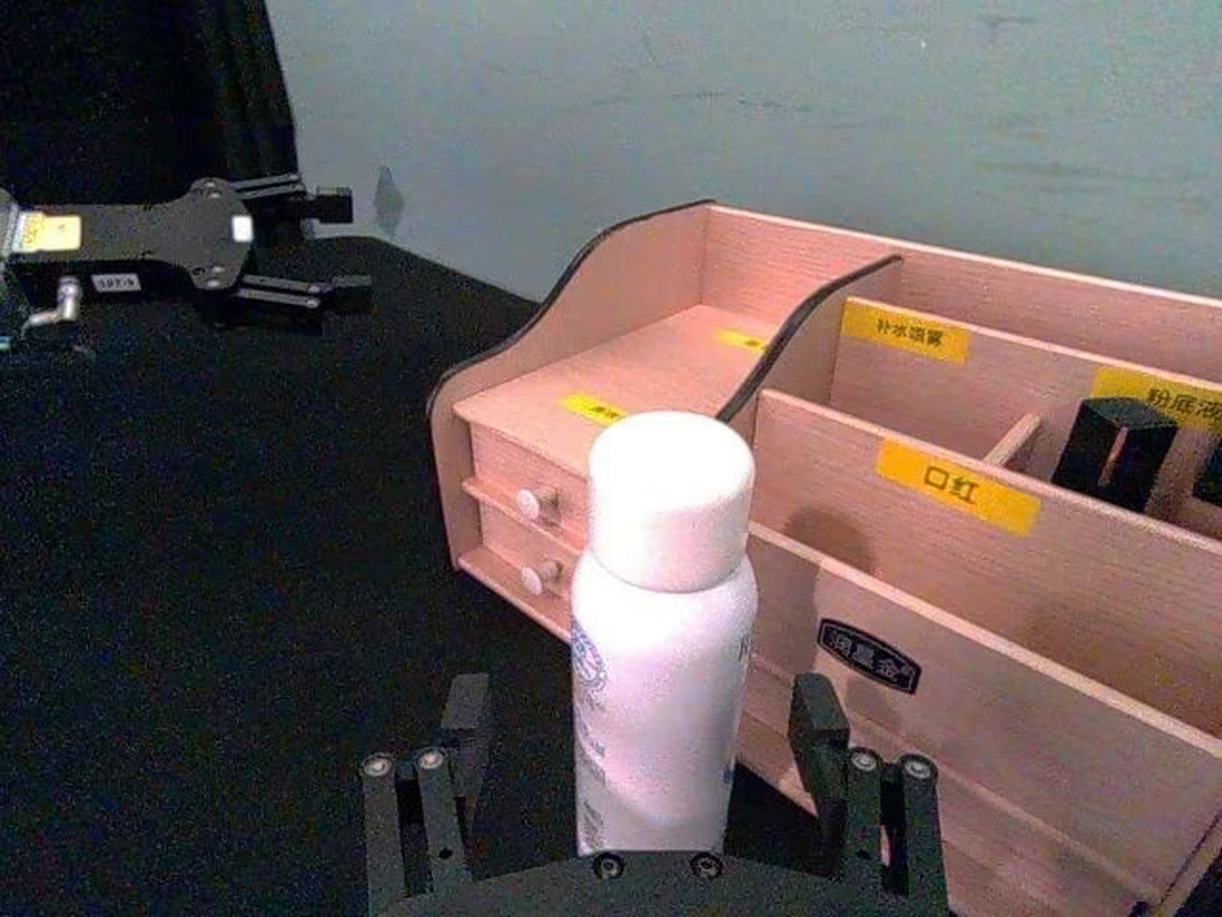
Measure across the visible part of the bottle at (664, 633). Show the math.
True size ≈ 4.0 cm
Endpoints: (573, 633), (749, 633)
Size in pixels = 749 - 573 = 176 px
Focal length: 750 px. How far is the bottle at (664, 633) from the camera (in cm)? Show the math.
Distance from the camera = focal length · true size / size in pixels = 750 · 4.0 / 176 = 17.0 cm
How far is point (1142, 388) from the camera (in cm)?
24.2
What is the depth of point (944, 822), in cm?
22.5
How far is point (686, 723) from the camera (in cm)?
17.4
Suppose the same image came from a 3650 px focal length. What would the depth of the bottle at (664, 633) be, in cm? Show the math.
Distance from the camera = focal length · true size / size in pixels = 3650 · 4.0 / 176 = 83.0 cm
